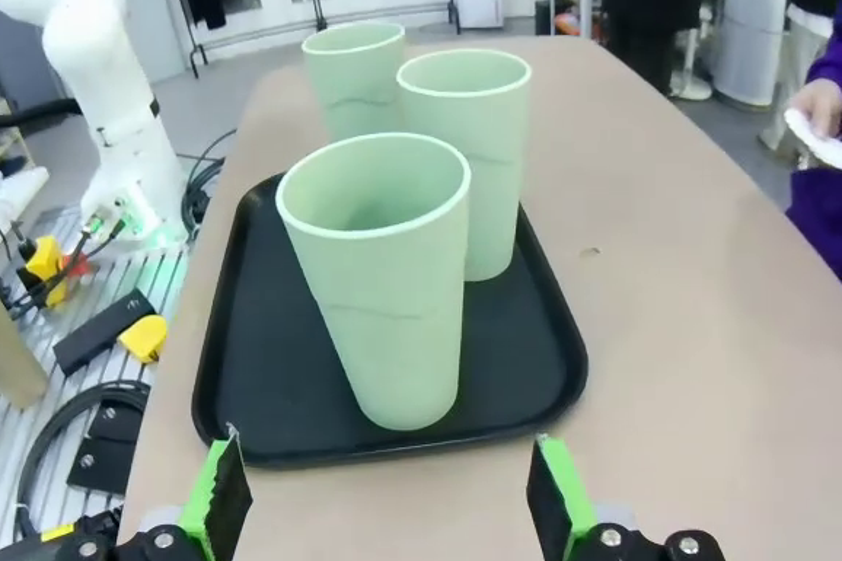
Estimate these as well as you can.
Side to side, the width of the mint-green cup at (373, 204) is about 7.3 centimeters.
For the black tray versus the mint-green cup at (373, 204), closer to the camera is the mint-green cup.
